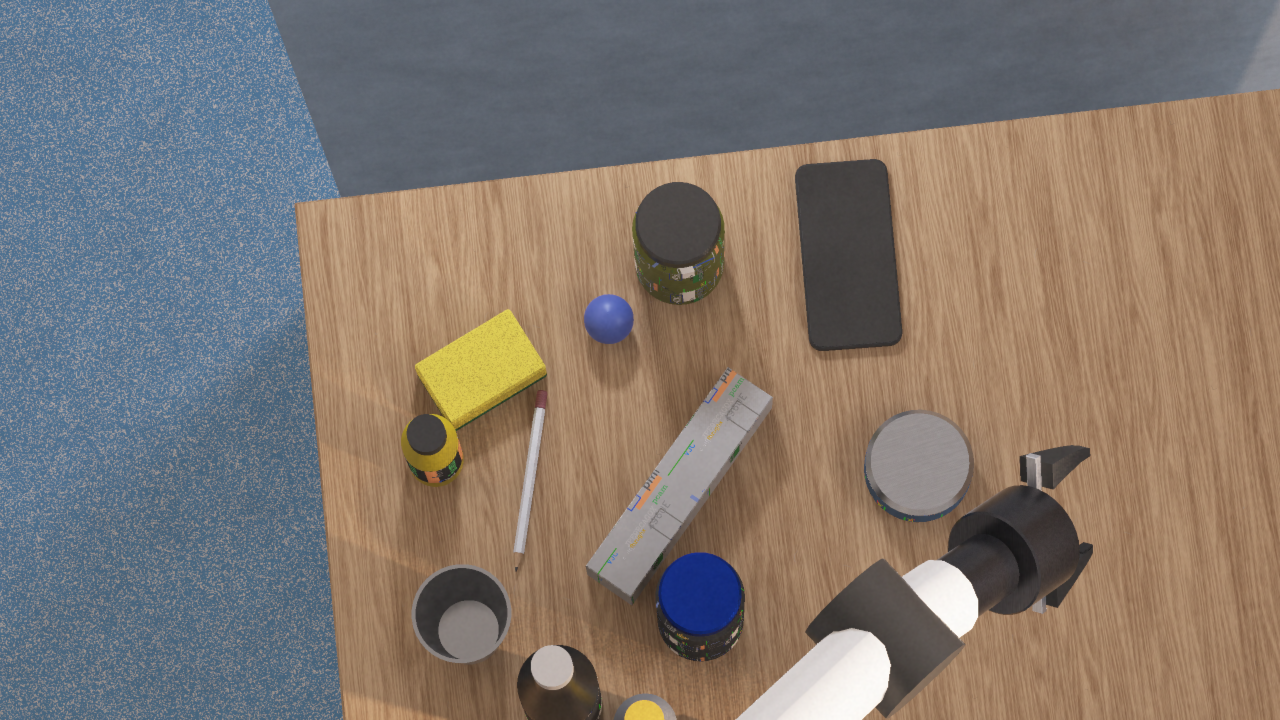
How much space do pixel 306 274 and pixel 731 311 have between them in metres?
0.34

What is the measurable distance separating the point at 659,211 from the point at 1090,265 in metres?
0.36

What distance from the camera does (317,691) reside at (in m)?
3.63

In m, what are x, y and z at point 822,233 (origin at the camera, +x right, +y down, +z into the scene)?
(0.147, -0.102, 2.789)

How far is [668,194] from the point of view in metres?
2.68

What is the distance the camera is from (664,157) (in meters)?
3.46

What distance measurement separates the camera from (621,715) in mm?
2630

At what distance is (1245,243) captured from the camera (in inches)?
109.79

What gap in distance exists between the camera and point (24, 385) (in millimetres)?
3713

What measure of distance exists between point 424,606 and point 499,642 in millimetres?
71

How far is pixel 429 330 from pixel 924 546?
431 millimetres

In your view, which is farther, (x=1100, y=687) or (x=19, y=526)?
(x=19, y=526)

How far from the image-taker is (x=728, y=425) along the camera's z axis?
2.72 m

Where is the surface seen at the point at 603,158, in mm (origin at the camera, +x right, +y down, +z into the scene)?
(-36, -200, 3444)

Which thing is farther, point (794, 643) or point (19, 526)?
point (19, 526)

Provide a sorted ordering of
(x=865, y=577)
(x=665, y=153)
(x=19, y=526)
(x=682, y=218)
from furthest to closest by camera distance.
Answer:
1. (x=19, y=526)
2. (x=665, y=153)
3. (x=682, y=218)
4. (x=865, y=577)

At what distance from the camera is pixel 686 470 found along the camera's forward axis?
2714 millimetres
